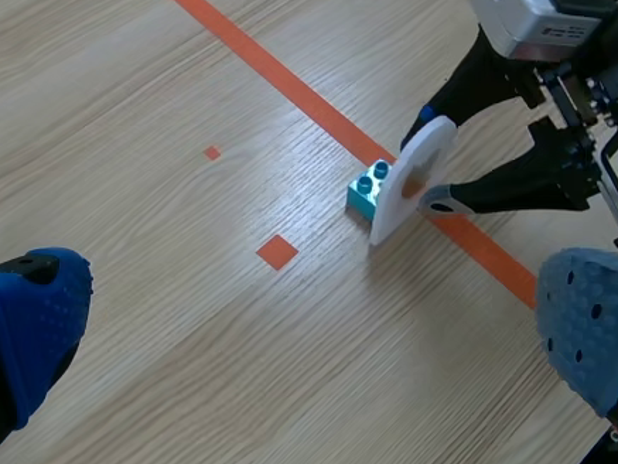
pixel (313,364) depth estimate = 0.328 m.
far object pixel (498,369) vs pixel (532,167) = Pixel (498,369).
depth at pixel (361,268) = 0.358 m.
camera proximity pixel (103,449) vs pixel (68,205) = Pixel (103,449).
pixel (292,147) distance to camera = 0.398 m.
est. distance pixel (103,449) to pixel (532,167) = 0.269 m.
